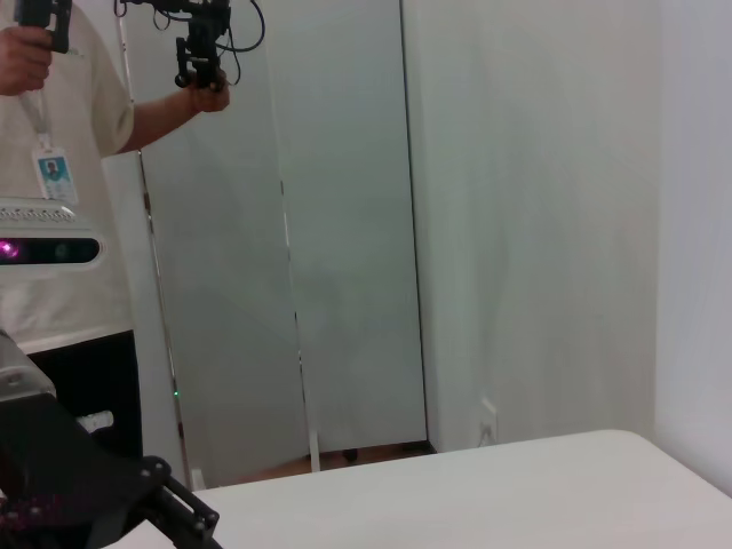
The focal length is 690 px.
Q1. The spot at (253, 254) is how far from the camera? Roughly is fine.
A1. 204cm.

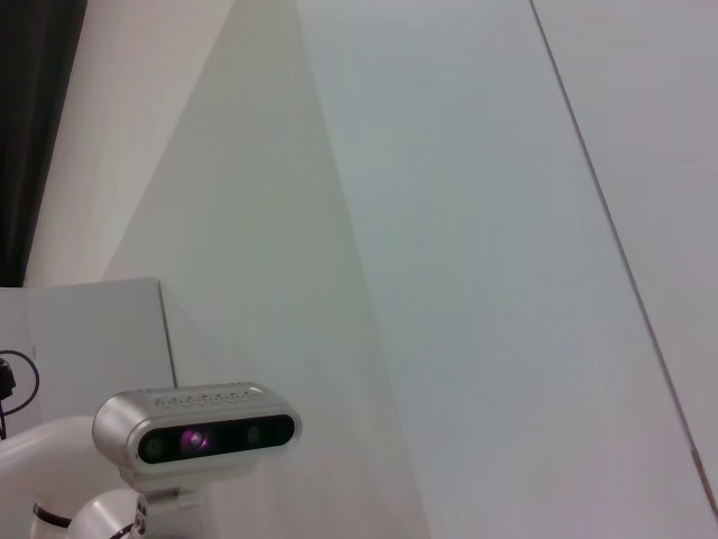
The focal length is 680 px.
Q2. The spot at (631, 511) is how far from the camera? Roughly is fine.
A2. 59cm.

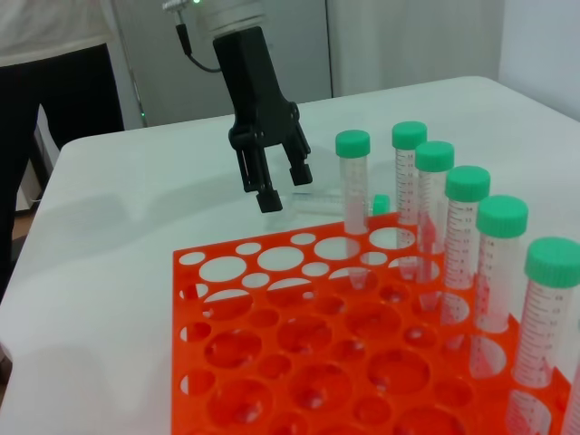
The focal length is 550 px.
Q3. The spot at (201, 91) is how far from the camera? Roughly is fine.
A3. 218cm.

